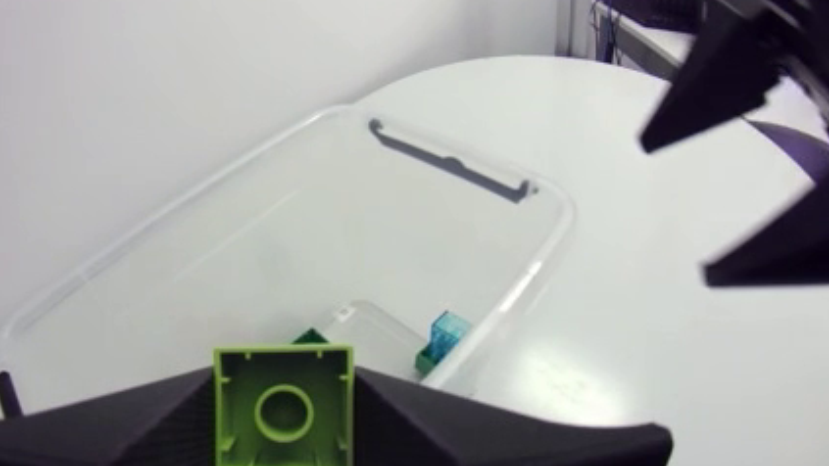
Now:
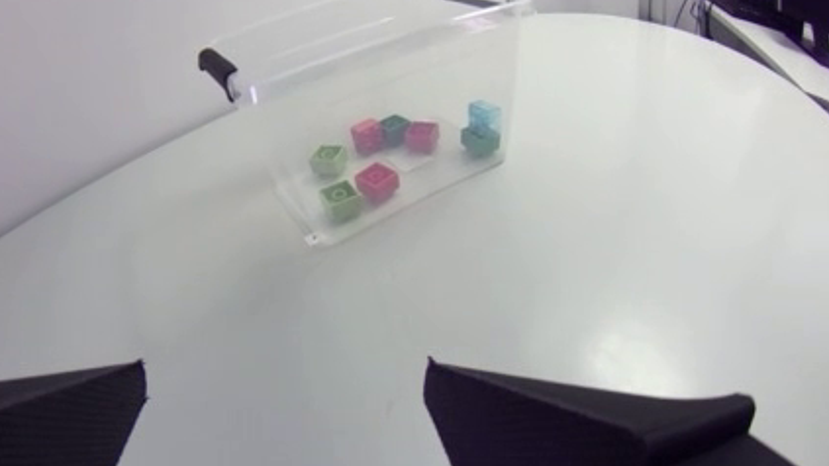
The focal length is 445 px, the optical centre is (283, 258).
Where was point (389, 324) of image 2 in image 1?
out of view
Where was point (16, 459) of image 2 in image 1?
on the gripper
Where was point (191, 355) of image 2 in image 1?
out of view
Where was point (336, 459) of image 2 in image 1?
out of view
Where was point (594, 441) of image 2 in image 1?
on the gripper
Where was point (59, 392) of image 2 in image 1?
on the gripper
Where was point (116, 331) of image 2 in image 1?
out of view
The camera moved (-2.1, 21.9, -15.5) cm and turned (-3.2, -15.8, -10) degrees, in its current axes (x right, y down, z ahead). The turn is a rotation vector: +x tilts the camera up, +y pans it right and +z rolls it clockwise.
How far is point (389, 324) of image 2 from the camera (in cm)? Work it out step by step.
In image 1: out of view, so can't triangulate
Depth by eye ≈ 33.2 cm
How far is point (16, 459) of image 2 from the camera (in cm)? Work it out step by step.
In image 1: it moves with the camera, so can't triangulate
Depth by eye ≈ 5.2 cm
